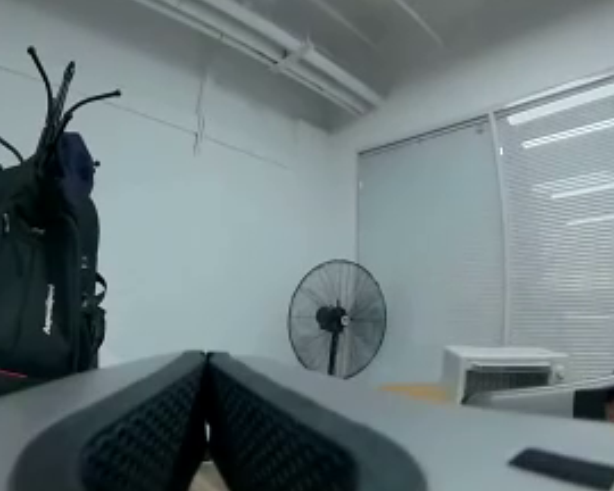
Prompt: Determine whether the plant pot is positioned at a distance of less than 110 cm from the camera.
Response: I can't spot any plant pot.

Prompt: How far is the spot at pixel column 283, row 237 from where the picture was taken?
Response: Roughly 253 cm

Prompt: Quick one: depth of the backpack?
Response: Roughly 47 cm

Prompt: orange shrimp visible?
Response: No

